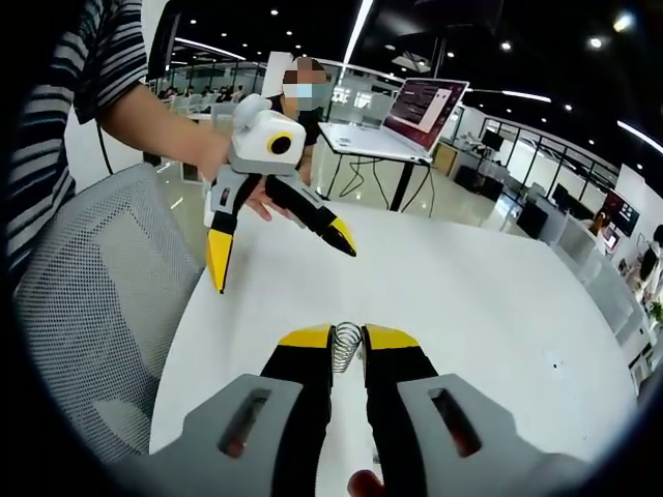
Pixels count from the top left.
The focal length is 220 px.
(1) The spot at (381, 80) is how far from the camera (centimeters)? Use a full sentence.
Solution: Looking through the camera, the spot at (381, 80) is about 422.4 centimetres away.
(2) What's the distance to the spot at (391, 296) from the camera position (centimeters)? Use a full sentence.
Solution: The estimated depth of the spot at (391, 296) from the camera is 33.1 centimetres.
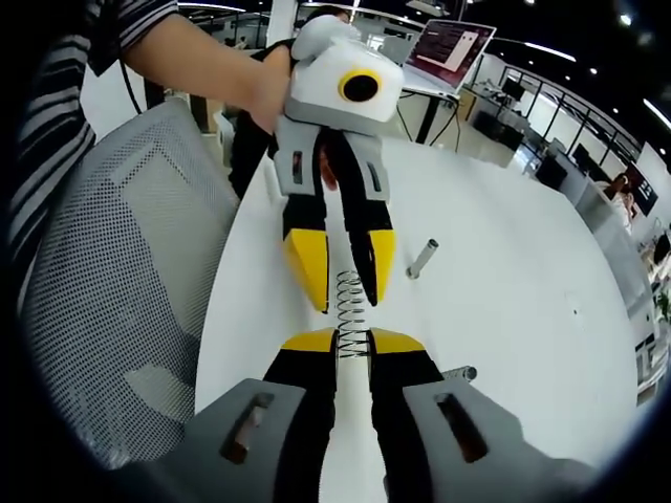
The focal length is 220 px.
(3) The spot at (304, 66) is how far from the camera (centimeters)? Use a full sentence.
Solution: Looking through the camera, the spot at (304, 66) is about 10.8 centimetres away.
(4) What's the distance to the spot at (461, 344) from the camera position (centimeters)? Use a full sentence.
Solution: The estimated depth of the spot at (461, 344) from the camera is 20.5 centimetres.
